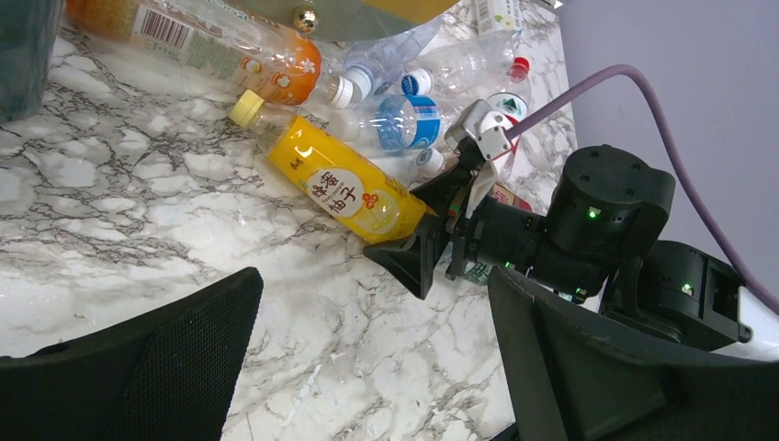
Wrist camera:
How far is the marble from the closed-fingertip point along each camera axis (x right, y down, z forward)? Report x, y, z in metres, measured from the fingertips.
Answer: [-0.182, -0.033, 0.156]
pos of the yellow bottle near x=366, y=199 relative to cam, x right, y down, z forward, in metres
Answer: [-0.025, -0.024, 0.365]
